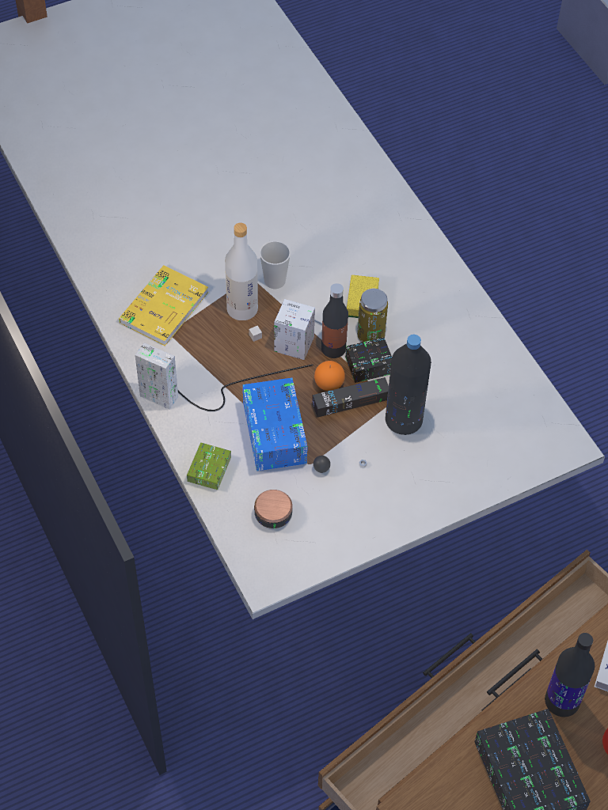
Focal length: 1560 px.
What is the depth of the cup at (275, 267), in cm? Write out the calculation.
Physical span: about 11.7 cm
Edge pixels: (275, 240), (275, 288)
Span in the image = 288 - 240 = 48 px
Distance = focal length * physical span / span in the image = 1560 * 11.7 / 48 = 380.2 cm
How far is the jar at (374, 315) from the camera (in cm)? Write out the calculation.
Physical span: about 6.7 cm
Edge pixels: (358, 314), (387, 316)
Span in the image = sqrt((387 - 358)^2 + (316 - 314)^2) = 29 px
Distance = focal length * physical span / span in the image = 1560 * 6.7 / 29 = 360.4 cm
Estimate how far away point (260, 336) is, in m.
3.75
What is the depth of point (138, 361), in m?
3.53
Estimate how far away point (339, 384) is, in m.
3.64
